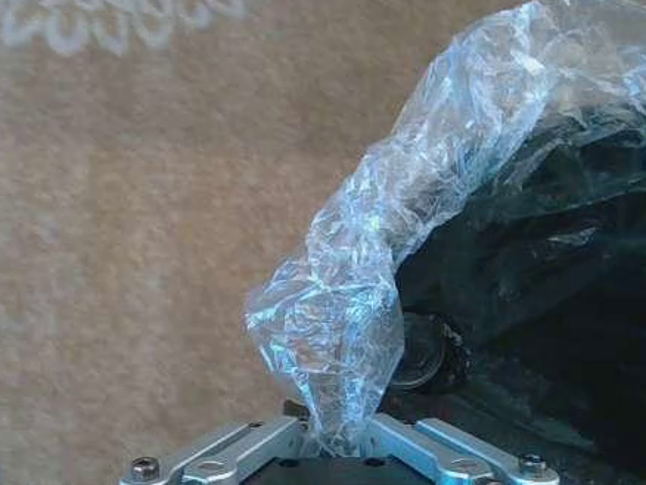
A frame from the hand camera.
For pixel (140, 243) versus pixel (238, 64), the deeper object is pixel (238, 64).
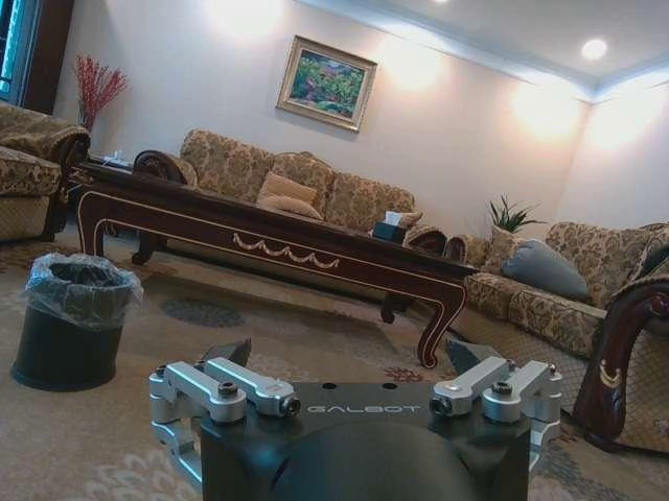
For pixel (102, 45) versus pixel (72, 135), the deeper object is pixel (102, 45).
